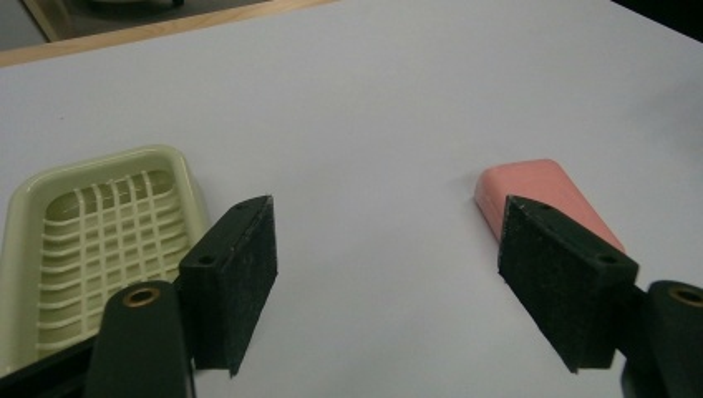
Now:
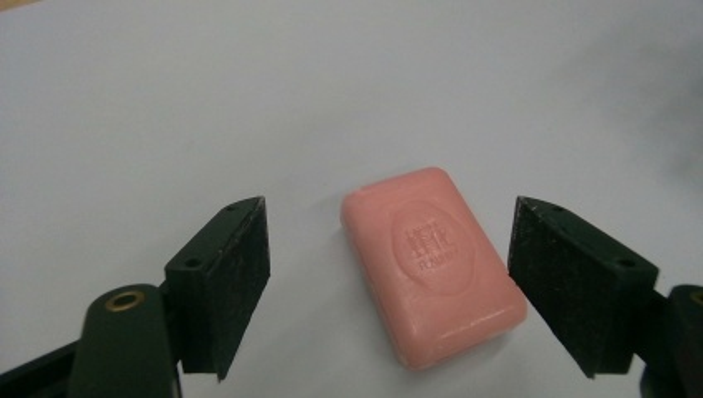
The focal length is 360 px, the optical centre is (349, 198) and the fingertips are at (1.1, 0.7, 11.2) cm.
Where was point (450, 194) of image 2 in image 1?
[563, 177]
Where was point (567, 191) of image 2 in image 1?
[646, 189]
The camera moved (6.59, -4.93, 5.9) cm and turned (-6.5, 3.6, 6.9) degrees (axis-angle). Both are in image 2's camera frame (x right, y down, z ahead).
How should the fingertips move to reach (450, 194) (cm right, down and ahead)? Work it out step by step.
In image 1: (563, 177)
Lens distortion: small
With the camera's turn undone = (563, 177) rotated by (6.5, -3.6, -6.9) degrees = (530, 113)
Parallax in y = 113 - 194 = -81 px
Pixels from centre = 113 - 198 = -85 px
Depth = (focal length * move down - pixels from centre * move ahead) / parallax = (360 * (-4.93) - (-85) * 5.9) / (-81) = (-1774.8 - (-501.5)) / (-81) = -1273.3 / (-81) = 15.7 cm
Right of the camera = (x - centre x) * depth / focal length = (450 - 349) * 15.7 / 360 = 4.4 cm
Down from the camera = (y - centre y) * depth / focal length = (194 - 198) * 15.7 / 360 = -0.2 cm
From the fingertips = (right, down, depth) - fingertips = (4.4, -0.2, 15.7) - (1.1, 0.7, 11.2) = (3.3, -0.9, 4.5) cm
Between the fingers? no
